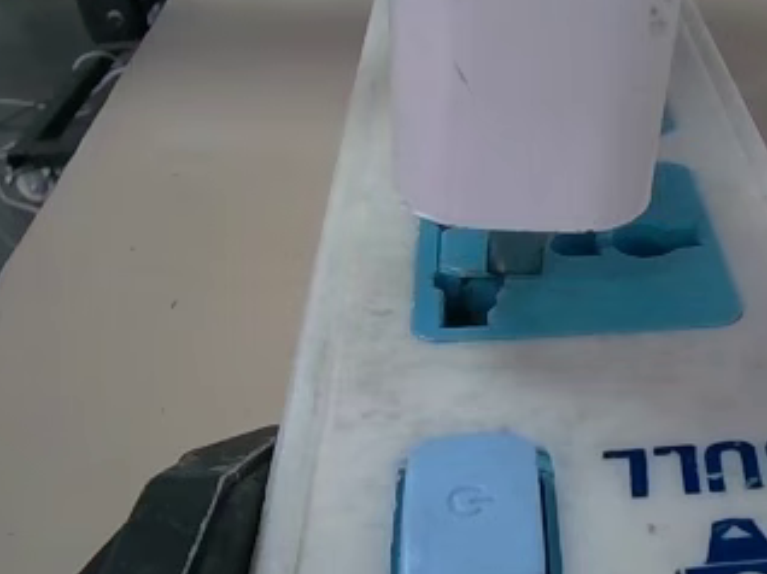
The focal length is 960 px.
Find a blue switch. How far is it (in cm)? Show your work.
Location: (471, 507)
Edge pixels: (399, 539), (543, 539)
Size in pixels = 543 − 399 = 144 px
Real size ≈ 1.1 cm
Depth = focal length × real size ÷ size in pixels = 960 × 1.1 ÷ 144 = 7.3 cm
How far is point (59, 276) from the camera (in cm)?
17.5
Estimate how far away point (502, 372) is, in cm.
8.8
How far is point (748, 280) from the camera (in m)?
0.097
